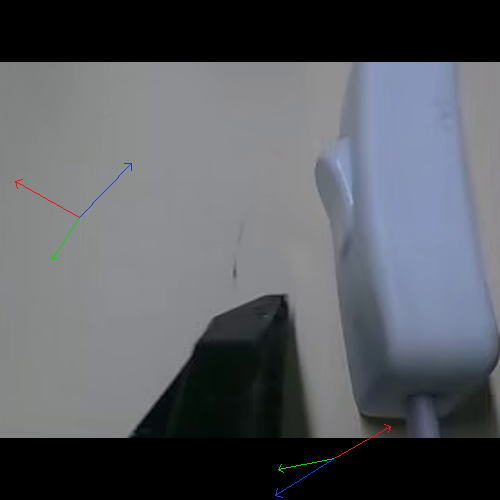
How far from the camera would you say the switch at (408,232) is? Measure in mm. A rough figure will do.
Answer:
83mm
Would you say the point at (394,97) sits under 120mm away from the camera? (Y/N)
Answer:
Y
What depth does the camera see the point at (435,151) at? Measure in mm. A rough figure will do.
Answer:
89mm
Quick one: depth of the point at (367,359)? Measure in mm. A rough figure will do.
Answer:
84mm
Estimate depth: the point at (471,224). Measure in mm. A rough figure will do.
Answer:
85mm
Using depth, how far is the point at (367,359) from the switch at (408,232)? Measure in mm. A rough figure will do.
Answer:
16mm
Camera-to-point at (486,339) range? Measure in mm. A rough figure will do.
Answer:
78mm
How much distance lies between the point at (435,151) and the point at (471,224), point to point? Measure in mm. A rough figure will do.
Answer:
11mm
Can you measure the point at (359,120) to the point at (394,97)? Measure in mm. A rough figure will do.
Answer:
6mm
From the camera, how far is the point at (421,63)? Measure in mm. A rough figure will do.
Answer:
94mm
